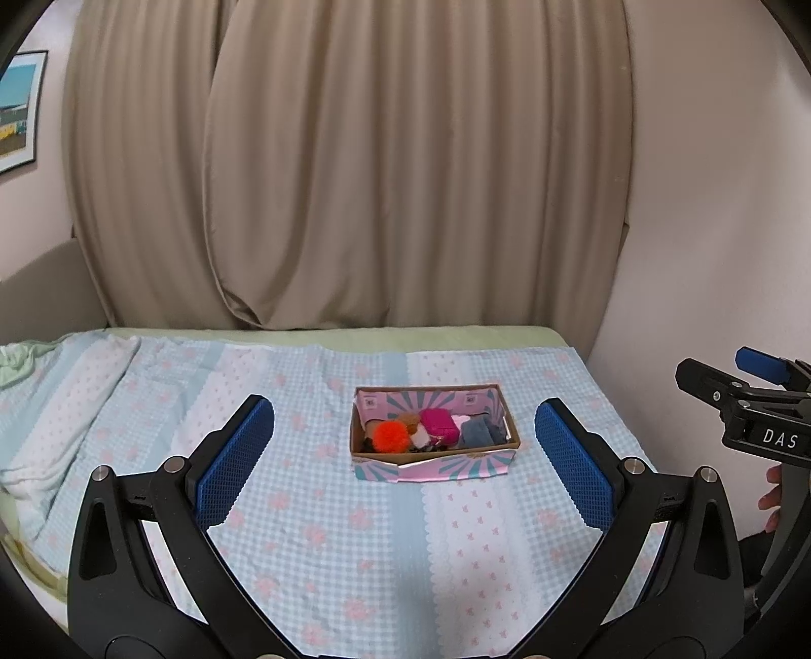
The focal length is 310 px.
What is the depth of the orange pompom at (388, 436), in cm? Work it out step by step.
Physical size ~ 7.0 cm
Edge pixels: (372, 436), (409, 436)
Size in pixels = 409 - 372 = 37 px
Distance from the camera = focal length * physical size / size in pixels = 310 * 7.0 / 37 = 58.6 cm
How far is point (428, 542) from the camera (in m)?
0.45
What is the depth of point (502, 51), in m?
0.66
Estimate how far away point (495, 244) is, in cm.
98.4
